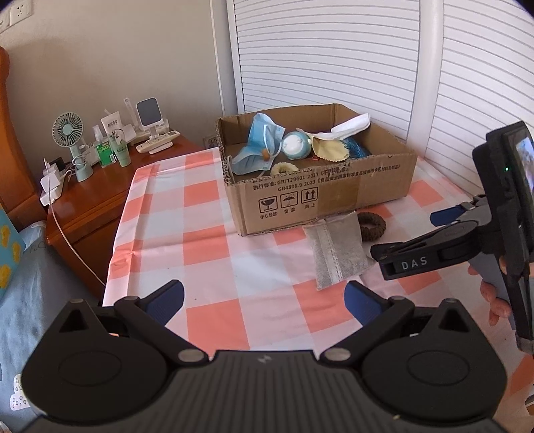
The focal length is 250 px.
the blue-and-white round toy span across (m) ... 0.045
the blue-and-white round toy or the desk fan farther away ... desk fan
